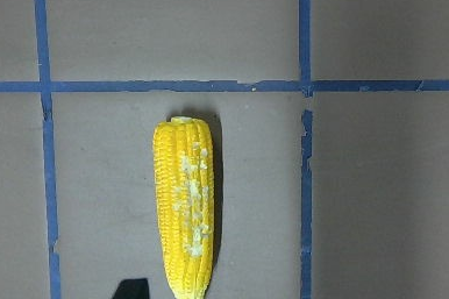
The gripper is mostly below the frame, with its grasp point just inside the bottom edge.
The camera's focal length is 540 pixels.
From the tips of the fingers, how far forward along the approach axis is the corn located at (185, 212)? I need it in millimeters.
290 millimeters.
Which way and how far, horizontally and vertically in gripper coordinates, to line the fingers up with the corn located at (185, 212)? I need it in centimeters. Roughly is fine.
8 centimeters to the left / 7 centimeters down.
